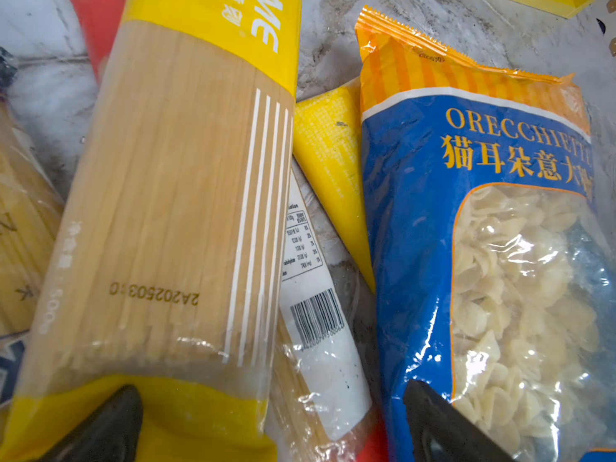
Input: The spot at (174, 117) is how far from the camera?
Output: 0.103 m
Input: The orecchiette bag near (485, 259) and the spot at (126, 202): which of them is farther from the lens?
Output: the orecchiette bag near (485, 259)
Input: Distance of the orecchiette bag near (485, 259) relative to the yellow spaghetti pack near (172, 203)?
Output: 0.145 m
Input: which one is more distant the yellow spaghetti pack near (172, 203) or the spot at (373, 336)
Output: the spot at (373, 336)
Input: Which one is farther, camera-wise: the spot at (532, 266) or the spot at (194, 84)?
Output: the spot at (532, 266)
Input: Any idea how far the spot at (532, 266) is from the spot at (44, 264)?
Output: 0.219 m
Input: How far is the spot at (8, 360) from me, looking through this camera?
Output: 0.080 m
